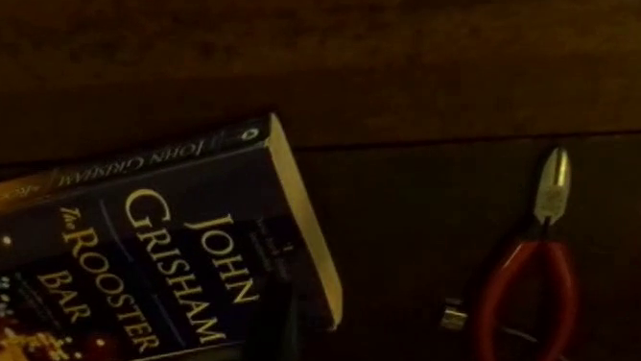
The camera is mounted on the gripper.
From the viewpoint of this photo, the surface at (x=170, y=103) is 33.3 cm away.
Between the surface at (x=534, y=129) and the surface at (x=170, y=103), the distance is 16.9 cm.
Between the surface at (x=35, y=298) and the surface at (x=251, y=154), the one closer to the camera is the surface at (x=251, y=154).
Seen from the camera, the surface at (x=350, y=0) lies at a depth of 30.1 cm.
